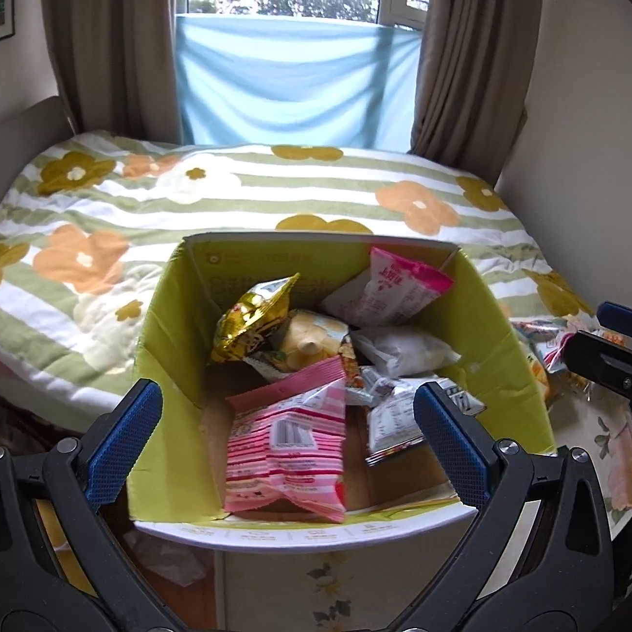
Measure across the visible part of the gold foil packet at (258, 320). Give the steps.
True span ≈ 4.2 cm
Edge pixels: (238, 301), (271, 332)
Apparent span = sqrt((271 - 238)^2 + (332 - 301)^2) = 45 px
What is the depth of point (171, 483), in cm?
17.2
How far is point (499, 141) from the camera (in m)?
1.02
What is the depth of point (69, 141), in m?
0.82
